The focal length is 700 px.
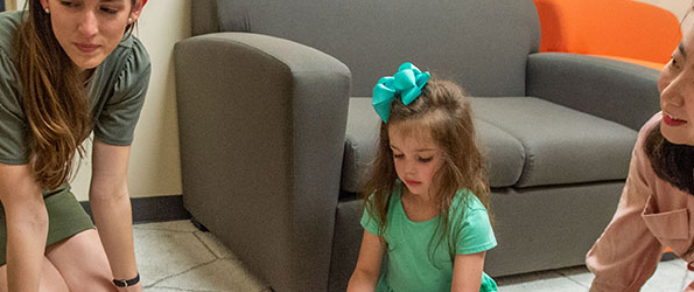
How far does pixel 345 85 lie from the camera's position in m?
1.45

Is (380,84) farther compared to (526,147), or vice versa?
(526,147)

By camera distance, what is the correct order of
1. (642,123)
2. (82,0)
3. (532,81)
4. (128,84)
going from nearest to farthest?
(82,0)
(128,84)
(642,123)
(532,81)

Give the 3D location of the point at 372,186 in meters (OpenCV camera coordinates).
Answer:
(0.05, 0.08, 1.46)

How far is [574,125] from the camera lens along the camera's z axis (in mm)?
1923

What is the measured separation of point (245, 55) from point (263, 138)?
195 mm

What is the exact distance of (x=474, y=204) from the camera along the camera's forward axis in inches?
54.6

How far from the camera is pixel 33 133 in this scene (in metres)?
1.16

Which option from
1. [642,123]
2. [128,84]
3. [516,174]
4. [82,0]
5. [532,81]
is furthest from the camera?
[532,81]

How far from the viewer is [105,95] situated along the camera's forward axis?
1.33 metres

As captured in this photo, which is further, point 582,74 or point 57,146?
point 582,74

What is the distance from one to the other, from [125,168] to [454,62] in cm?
119

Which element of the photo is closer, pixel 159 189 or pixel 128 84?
pixel 128 84

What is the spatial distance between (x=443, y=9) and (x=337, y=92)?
2.96ft

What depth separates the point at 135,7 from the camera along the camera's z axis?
1.20m

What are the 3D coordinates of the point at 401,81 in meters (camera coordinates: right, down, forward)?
(0.10, -0.12, 1.32)

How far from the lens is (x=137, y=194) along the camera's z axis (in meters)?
2.03

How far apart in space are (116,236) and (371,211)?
0.53m

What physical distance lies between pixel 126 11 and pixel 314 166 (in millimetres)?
511

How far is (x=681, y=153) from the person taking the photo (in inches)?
50.6

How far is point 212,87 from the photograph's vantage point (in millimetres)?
1756

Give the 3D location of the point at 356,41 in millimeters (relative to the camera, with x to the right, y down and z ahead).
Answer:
(21, -297, 2055)

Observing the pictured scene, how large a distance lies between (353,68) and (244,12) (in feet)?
1.19
